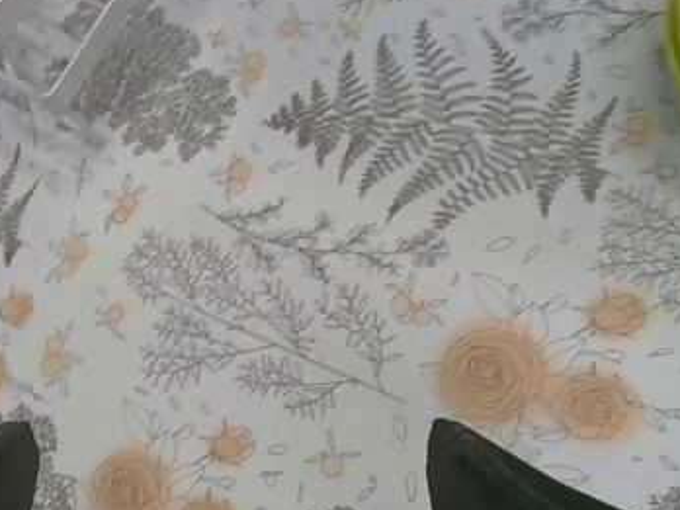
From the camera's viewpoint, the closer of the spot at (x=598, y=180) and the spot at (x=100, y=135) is the spot at (x=598, y=180).
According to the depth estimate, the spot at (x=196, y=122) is 15.6 inches from the camera.
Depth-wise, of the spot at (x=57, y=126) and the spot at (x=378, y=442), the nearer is the spot at (x=378, y=442).
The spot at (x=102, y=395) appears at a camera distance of 14.1 inches.
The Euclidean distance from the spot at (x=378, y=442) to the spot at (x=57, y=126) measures 9.6 inches.
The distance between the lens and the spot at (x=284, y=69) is 15.6 inches.
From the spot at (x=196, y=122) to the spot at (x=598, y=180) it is 7.6 inches.
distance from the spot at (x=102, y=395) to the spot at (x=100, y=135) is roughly 5.5 inches
